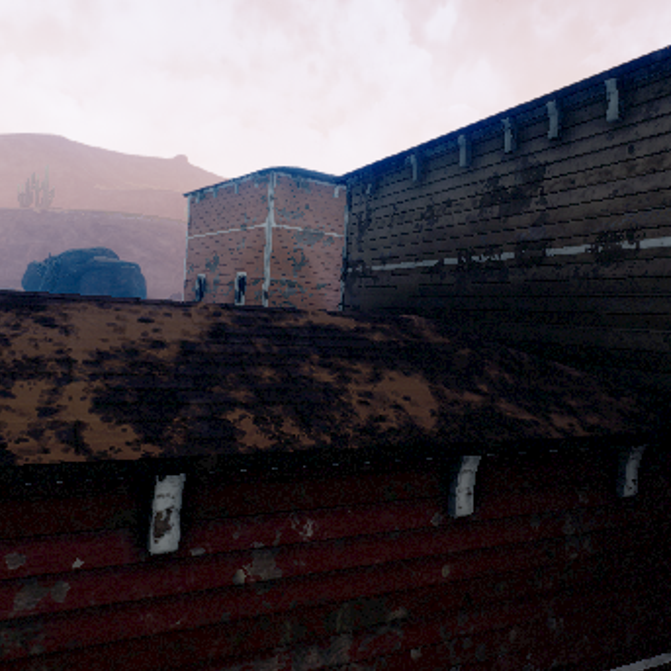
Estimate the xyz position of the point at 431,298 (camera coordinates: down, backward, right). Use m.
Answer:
(-0.68, -11.05, 1.71)

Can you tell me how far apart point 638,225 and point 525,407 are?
3.46 meters

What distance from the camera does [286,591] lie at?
411 centimetres

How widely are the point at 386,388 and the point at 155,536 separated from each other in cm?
203

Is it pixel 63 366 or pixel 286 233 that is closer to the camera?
pixel 63 366

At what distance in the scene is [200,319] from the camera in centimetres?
540

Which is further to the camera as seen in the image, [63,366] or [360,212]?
[360,212]

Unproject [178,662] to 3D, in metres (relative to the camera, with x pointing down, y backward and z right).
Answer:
(1.92, -3.83, -0.92)

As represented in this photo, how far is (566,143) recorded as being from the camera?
8.25 m

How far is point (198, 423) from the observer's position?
3856mm

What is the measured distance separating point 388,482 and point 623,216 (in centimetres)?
499

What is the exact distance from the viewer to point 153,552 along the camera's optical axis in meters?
3.64

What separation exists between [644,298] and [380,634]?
194 inches

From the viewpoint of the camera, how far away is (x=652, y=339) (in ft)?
23.0

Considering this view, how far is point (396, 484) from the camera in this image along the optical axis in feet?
14.5

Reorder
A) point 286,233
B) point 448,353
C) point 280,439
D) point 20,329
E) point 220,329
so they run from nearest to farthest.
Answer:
point 280,439 < point 20,329 < point 220,329 < point 448,353 < point 286,233

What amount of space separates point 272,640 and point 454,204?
26.3 ft

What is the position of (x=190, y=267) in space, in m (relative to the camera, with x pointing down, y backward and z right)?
(-3.33, -30.15, -6.90)

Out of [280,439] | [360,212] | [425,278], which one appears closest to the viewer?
[280,439]

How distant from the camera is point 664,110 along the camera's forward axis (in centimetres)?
691

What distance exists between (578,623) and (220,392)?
141 inches

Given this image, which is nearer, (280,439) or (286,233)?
(280,439)

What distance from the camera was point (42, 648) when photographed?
138 inches
